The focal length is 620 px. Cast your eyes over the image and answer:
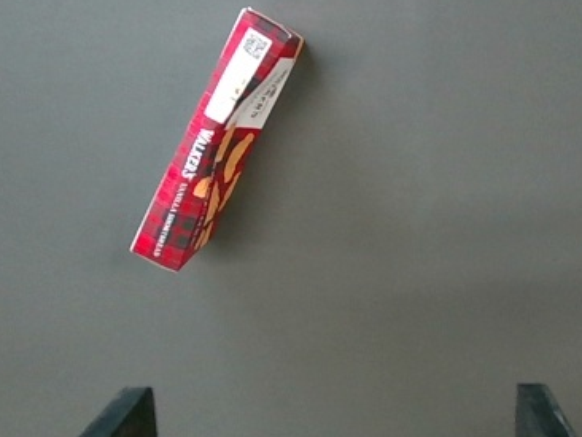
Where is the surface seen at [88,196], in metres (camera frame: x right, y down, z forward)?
(-0.185, -0.021, 0.600)

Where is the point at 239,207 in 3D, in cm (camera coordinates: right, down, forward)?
(-4.6, -1.1, 58.7)

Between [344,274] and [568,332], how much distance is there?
0.735ft

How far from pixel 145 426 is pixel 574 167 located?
1.640ft

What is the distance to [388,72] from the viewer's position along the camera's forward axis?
1.775 ft

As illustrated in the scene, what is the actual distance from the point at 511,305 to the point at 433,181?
0.466ft

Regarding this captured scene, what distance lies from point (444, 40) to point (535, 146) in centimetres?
12.8

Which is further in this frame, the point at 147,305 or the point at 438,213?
the point at 147,305

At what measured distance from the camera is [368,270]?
0.583 m

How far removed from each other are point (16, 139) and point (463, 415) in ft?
1.631

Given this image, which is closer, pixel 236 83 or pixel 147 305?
pixel 236 83

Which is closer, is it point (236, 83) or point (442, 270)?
point (236, 83)

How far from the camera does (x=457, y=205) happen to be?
55.8 cm

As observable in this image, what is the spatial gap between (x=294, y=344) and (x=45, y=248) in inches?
9.88

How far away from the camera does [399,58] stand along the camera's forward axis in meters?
0.537

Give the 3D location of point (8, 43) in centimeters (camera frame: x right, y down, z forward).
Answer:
(-24.9, -15.7, 58.2)

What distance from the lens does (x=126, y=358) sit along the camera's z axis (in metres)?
0.628

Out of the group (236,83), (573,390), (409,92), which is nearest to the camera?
(236,83)

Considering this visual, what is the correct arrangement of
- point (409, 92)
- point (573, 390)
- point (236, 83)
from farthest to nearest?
point (573, 390), point (409, 92), point (236, 83)

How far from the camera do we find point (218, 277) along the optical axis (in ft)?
1.976

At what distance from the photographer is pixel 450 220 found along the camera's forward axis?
561 millimetres

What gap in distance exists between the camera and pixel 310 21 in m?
0.540

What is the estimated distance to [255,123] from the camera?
0.520 metres
